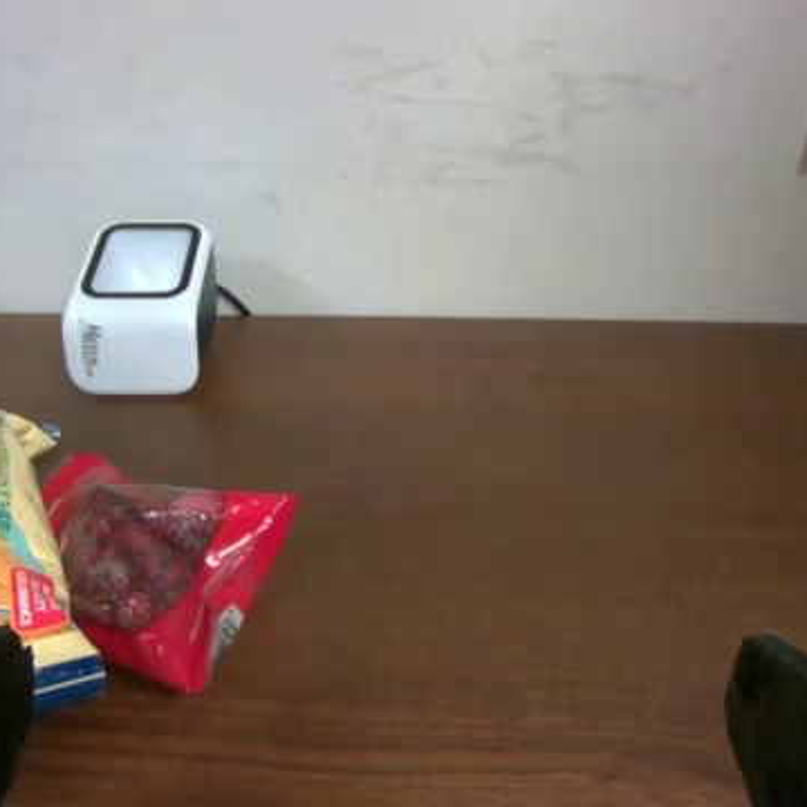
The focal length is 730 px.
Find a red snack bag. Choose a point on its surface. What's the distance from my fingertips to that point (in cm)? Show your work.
Where the fingertips would meet: pixel (375, 668), depth: about 9.5 cm
Red snack bag: pixel (167, 548), depth: about 30.1 cm
Ahead = object depth - fingertip depth = 30.1 - 9.5 = 20.6 cm
Right of the fingertips: about -8.7 cm
Down from the fingertips: about 2.6 cm
Distance = sqrt(ahead^2 + right^2 + down^2) = sqrt(20.6^2 + (-8.7)^2 + 2.6^2) = 22.5 cm
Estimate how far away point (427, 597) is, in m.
0.338
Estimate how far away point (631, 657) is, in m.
0.307
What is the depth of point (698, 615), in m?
0.330
